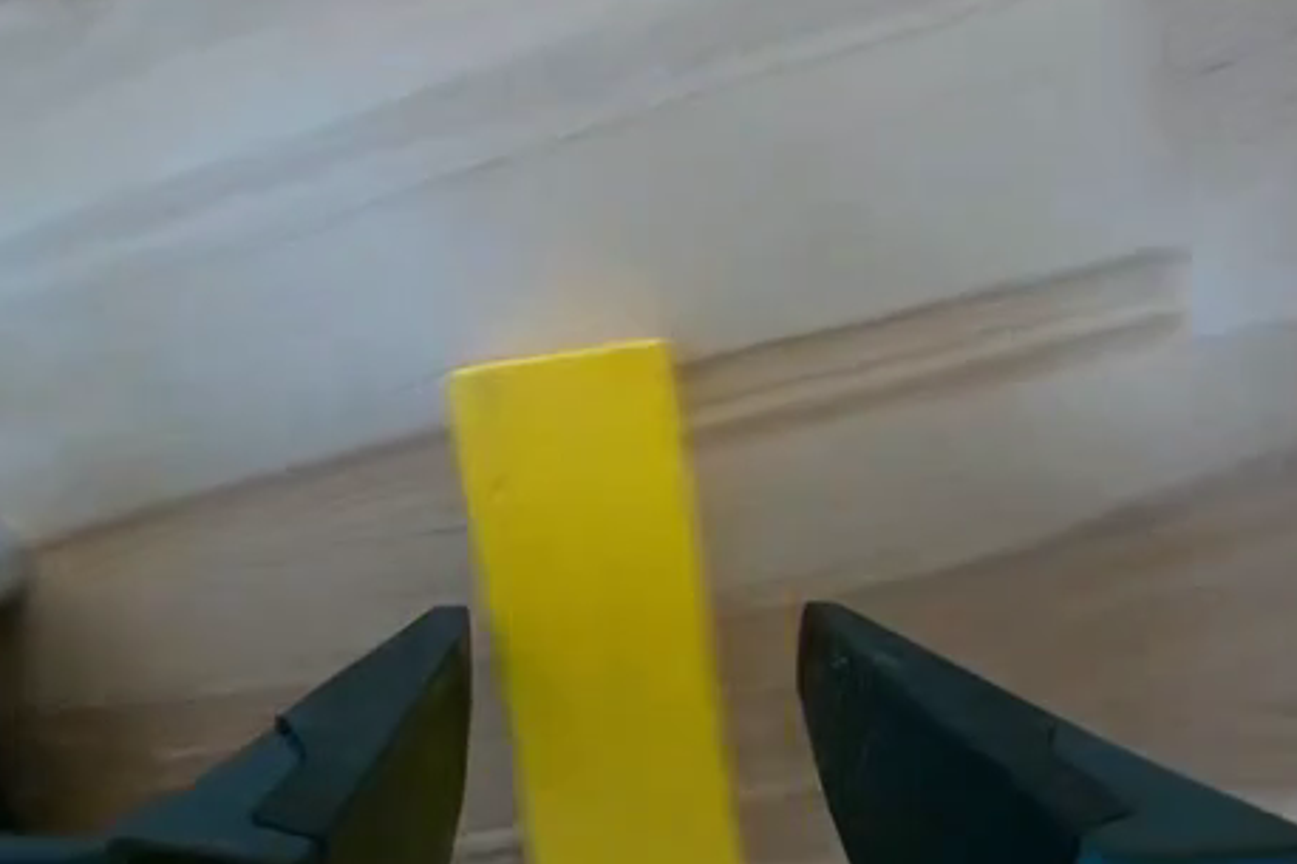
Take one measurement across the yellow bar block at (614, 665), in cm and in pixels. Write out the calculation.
Real size ≈ 2.5 cm
Endpoints: (499, 682), (715, 651)
Size in the image = √((715 − 499)² + (682 − 651)²) = 218 px
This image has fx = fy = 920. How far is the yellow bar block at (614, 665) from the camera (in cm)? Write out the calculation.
Distance = focal length × real size ÷ size in the image = 920 × 2.5 ÷ 218 = 10.6 cm
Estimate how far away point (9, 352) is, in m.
0.12
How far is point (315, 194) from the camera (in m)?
0.11
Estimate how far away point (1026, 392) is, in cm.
10.4
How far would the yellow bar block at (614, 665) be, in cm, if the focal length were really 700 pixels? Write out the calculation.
Distance = focal length × real size ÷ size in the image = 700 × 2.5 ÷ 218 = 8.0 cm
